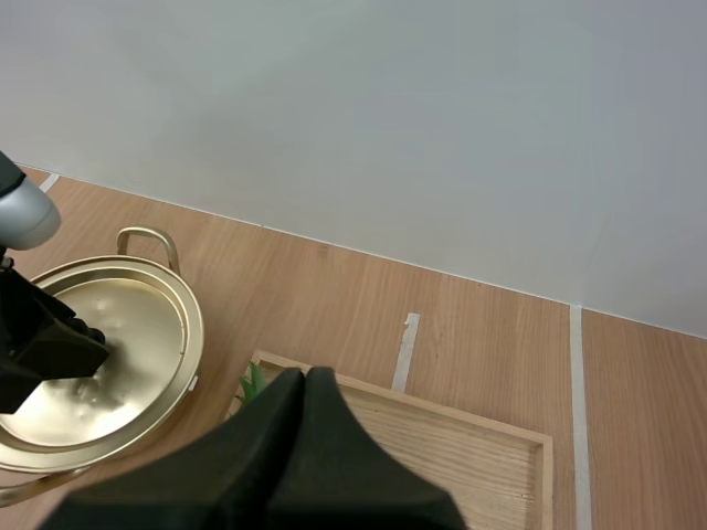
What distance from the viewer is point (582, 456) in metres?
0.363

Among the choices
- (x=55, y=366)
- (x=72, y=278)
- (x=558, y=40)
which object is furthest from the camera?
(x=72, y=278)

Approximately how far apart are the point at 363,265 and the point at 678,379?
0.326m

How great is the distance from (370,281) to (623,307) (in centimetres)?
25.7

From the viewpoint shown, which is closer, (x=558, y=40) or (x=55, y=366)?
(x=558, y=40)

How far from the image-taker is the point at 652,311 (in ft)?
1.390

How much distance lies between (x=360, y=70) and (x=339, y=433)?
10.57 inches

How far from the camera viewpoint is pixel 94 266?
0.357 meters

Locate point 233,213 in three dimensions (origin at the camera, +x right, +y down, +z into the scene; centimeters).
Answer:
(-13.7, -6.3, 47.9)

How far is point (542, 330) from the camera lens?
43.0 cm

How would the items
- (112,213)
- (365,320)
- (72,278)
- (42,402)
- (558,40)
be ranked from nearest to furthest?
(558,40) → (42,402) → (72,278) → (365,320) → (112,213)

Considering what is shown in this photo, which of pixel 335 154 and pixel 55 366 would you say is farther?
pixel 335 154

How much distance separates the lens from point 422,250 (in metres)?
0.440

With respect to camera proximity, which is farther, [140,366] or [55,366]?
[140,366]

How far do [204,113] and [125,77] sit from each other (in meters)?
0.069

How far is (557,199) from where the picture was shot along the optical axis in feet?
1.105

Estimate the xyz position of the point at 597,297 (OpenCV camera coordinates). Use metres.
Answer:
(0.243, 0.028, 0.429)

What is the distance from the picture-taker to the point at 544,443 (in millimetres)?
345

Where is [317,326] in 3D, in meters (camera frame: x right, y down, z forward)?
(-0.038, 0.055, 0.418)

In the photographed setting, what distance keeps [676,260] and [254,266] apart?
390 millimetres

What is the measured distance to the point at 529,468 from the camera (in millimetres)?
346

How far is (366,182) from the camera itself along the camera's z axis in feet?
1.251

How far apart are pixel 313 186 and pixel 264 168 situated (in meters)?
0.049
